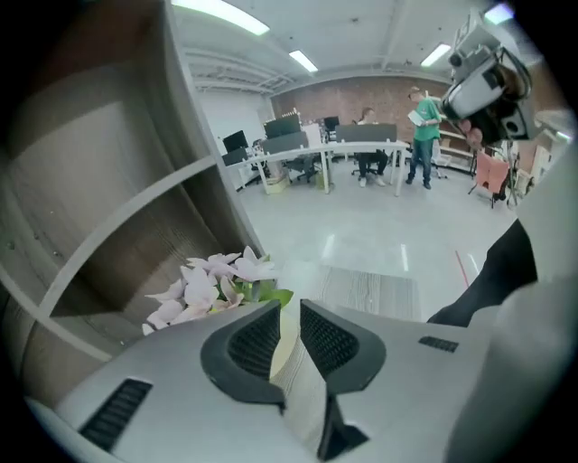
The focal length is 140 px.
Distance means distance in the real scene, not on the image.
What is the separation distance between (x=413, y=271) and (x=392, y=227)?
60.4cm

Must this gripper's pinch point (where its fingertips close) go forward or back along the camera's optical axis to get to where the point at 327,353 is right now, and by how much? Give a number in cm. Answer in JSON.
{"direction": "back", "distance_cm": 4.2}

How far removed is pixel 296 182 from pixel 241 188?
1.514 meters

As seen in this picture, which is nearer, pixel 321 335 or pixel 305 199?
pixel 321 335

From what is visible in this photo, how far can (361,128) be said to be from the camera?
4.757 feet

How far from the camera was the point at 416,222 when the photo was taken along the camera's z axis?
4.289ft

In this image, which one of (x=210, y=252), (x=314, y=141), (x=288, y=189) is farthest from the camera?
(x=288, y=189)

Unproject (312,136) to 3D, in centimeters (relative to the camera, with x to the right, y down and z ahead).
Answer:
(35.8, -146.9, 181.6)

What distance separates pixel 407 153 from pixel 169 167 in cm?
440.3

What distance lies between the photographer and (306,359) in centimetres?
17.9

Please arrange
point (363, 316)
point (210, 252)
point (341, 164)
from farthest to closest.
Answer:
point (341, 164) > point (210, 252) > point (363, 316)

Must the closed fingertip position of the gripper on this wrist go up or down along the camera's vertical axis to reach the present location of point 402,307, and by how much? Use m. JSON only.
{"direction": "down", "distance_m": 0.093}

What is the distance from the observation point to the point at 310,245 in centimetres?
143.2

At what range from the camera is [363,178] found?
7.326 ft

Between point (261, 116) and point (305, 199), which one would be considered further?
point (261, 116)

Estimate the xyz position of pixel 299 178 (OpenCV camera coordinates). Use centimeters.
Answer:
(23.9, -129.2, 314.2)

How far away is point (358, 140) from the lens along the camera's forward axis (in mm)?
1564

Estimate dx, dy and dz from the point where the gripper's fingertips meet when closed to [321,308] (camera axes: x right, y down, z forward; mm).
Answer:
(15, 0, -23)

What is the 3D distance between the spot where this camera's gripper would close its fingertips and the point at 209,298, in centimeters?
8.7

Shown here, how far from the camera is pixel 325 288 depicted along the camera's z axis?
28.0 cm

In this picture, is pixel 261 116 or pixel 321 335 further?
pixel 261 116

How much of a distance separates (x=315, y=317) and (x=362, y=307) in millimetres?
212

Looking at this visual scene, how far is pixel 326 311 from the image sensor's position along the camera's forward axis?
8.2 cm

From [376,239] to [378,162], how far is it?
168.3 centimetres

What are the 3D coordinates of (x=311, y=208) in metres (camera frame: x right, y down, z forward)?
(0.323, -0.356, 1.994)

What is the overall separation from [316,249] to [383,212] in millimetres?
1064

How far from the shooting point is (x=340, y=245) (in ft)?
4.393
